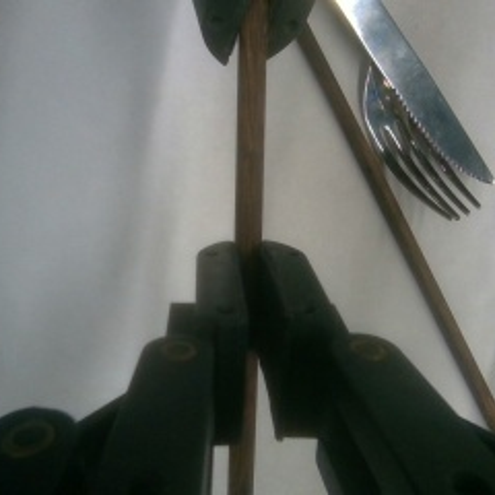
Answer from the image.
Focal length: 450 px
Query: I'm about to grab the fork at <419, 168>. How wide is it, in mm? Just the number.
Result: 18
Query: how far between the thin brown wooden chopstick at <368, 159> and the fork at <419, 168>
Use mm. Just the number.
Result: 23
